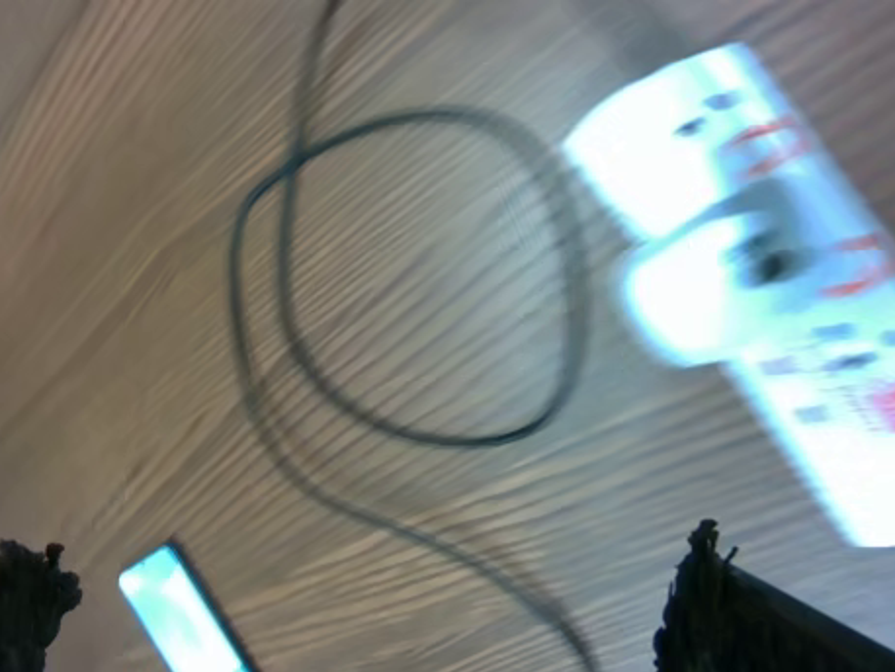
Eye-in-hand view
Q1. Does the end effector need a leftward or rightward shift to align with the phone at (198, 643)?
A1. Left.

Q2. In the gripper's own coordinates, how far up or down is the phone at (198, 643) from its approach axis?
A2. 312 mm down.

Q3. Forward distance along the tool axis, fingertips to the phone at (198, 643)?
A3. Around 254 mm.

